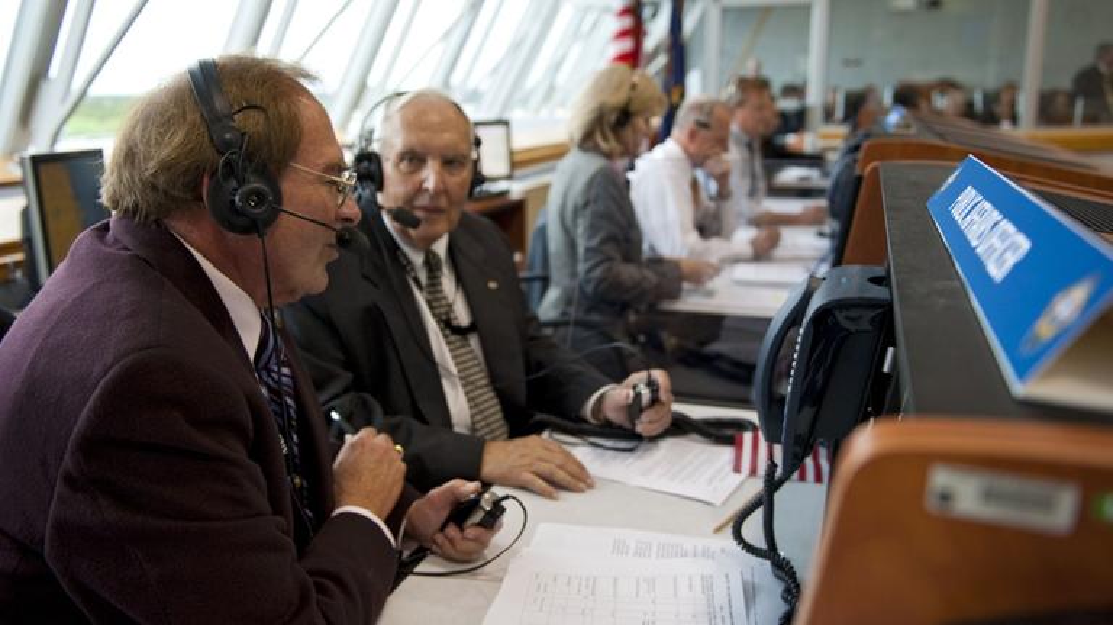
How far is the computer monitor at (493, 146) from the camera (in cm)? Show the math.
Endpoints: (492, 119), (497, 180)
Real size ~ 29.6 cm
Size in the image = sqrt((497 - 492)**2 + (180 - 119)**2) = 61 px
Focal length ~ 860 px
Distance from the camera = focal length * real size / size in the image = 860 * 29.6 / 61 = 417.3 cm
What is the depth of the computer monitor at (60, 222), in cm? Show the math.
Endpoints: (27, 155), (41, 286)
Real size ~ 27.0 cm
Size in the image = sqrt((41 - 27)**2 + (286 - 155)**2) = 132 px
Distance from the camera = focal length * real size / size in the image = 860 * 27.0 / 132 = 175.9 cm
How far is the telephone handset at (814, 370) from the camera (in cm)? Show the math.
Endpoints: (832, 267), (832, 450)
Real size ~ 18.7 cm
Size in the image = 450 - 267 = 183 px
Distance from the camera = focal length * real size / size in the image = 860 * 18.7 / 183 = 87.9 cm
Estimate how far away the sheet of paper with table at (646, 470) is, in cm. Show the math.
Endpoints: (567, 446), (739, 487)
Real size ~ 29.8 cm
Size in the image = sqrt((739 - 567)**2 + (487 - 446)**2) = 177 px
Distance from the camera = focal length * real size / size in the image = 860 * 29.8 / 177 = 144.8 cm
